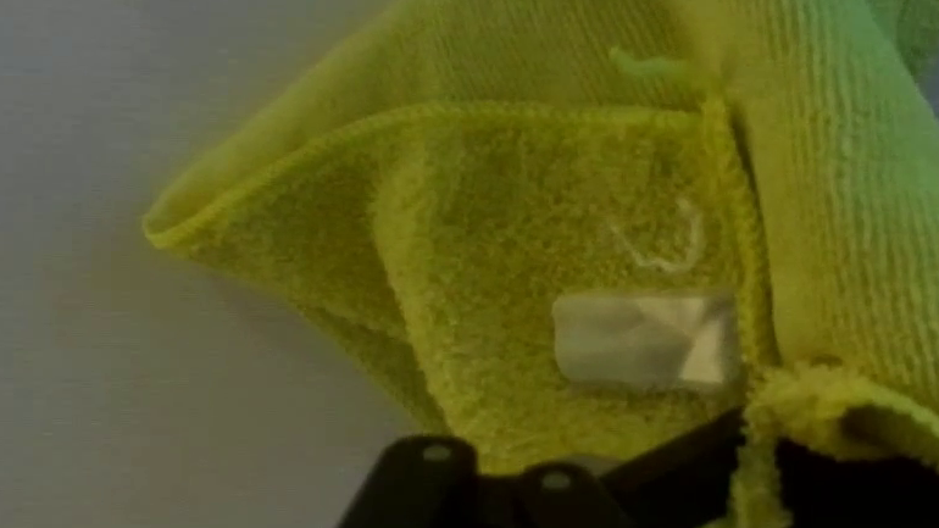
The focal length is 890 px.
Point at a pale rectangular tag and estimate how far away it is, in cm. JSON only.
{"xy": [646, 340], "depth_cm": 18.0}
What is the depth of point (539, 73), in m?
0.185
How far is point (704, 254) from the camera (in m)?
0.177
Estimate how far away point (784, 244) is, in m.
0.139
